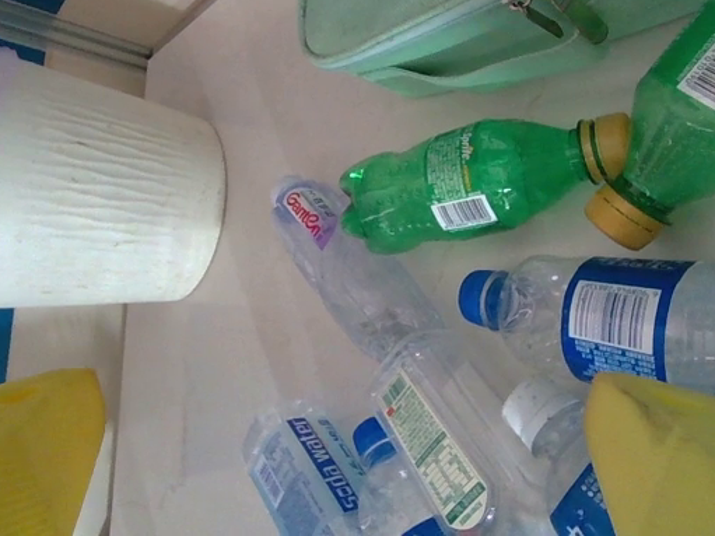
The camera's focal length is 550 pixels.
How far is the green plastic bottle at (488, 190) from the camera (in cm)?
28.2
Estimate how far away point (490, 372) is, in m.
0.312
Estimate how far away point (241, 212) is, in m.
0.553
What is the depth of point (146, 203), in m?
0.519
